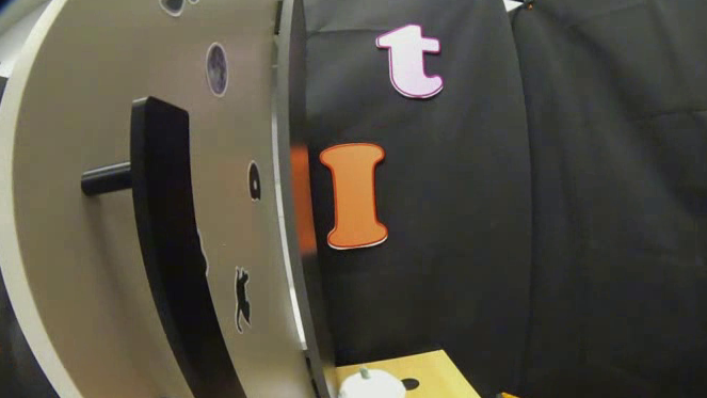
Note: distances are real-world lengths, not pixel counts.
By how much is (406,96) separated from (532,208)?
55.3cm

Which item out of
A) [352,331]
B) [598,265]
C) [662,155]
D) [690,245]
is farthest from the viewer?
[352,331]

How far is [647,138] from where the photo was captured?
57.8cm

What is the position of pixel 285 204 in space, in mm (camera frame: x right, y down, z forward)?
(-80, 6, 397)

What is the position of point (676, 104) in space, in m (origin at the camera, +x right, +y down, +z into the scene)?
(0.693, -0.290, 0.478)

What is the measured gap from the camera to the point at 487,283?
952mm

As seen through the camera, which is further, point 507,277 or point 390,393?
point 507,277

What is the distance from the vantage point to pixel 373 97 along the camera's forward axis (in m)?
0.912

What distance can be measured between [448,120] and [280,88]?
2.192 feet

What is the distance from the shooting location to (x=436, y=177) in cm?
94.2

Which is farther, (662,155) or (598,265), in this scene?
(598,265)

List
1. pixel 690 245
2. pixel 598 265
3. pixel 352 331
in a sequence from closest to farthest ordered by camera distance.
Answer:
pixel 690 245 → pixel 598 265 → pixel 352 331

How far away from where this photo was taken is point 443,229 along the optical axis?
0.945 m

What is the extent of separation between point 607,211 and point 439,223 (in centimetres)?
47.5

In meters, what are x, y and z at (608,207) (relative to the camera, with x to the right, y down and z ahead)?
(0.657, 0.000, 0.712)

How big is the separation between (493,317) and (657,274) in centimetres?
54.9

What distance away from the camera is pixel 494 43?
0.971 m

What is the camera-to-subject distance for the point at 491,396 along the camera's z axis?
95.4 centimetres

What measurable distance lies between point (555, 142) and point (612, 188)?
0.275 metres

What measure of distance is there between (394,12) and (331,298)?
0.991 m

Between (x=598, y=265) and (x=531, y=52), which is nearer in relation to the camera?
(x=598, y=265)

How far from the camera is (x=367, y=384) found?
0.553m

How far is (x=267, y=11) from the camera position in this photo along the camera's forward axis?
36.8 cm
